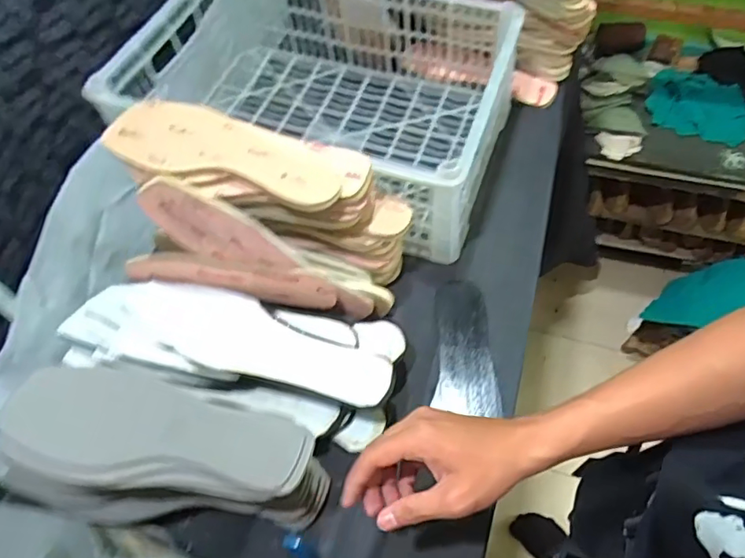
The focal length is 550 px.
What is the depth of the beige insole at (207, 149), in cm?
54.1
